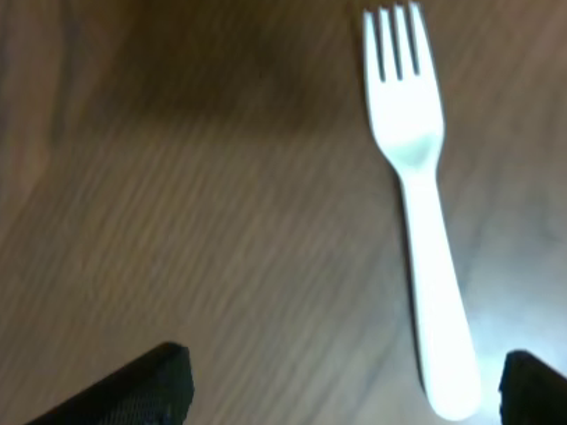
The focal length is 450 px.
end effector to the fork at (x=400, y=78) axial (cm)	9.3
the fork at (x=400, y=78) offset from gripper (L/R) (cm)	2.0 to the right
